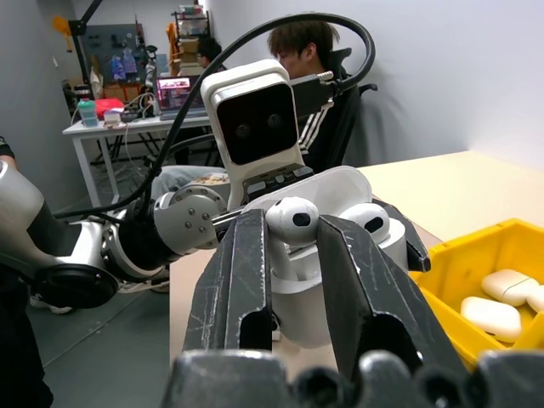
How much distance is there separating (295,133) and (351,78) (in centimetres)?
4.8

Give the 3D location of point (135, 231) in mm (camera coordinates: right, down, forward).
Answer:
(-110, 24, 278)

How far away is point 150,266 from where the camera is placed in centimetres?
29.4

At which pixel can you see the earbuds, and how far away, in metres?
(291, 218), 0.099 metres

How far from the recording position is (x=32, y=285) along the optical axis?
28.4 cm

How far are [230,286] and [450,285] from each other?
1.127ft

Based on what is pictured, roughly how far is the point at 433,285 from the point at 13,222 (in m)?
0.371

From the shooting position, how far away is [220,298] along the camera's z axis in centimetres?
6.1

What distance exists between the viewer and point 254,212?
0.099m

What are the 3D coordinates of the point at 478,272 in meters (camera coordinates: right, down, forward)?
(0.226, 0.074, 0.358)

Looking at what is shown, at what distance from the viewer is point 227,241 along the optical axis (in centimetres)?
7.8

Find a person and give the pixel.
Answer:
(298, 42)

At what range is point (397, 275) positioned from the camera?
6.8 cm

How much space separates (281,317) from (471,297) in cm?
32.8

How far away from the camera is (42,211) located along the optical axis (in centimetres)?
27.6

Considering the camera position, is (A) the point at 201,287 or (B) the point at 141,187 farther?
(B) the point at 141,187

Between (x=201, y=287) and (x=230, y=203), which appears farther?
(x=230, y=203)

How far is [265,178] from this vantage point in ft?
0.630
